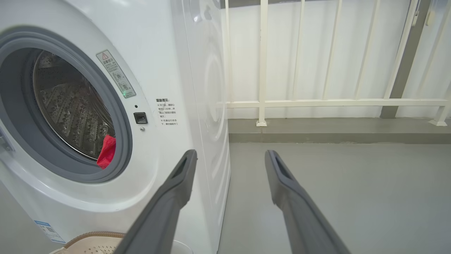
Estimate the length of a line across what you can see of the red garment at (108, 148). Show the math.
Real size ≈ 7.7 cm
Edges: (102, 168), (112, 136)
Apparent size = sqrt((112 - 102)^2 + (168 - 136)^2) = 34 px
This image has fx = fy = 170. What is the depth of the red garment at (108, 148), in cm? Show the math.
Distance = focal length * real size / apparent size = 170 * 7.7 / 34 = 38.5 cm
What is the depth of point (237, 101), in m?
1.115
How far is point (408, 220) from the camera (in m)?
0.526
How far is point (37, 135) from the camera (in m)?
0.403
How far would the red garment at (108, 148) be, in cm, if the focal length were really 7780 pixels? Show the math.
Distance = focal length * real size / apparent size = 7780 * 7.7 / 34 = 1761.9 cm
